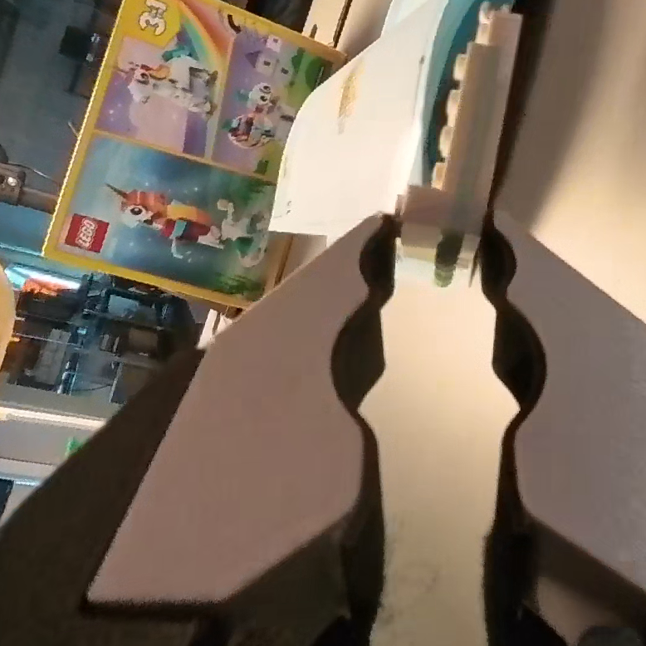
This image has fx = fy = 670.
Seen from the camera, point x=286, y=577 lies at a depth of 6.9 centimetres.
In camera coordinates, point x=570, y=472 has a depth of 7.4 centimetres.
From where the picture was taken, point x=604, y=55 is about 18.2 centimetres away.
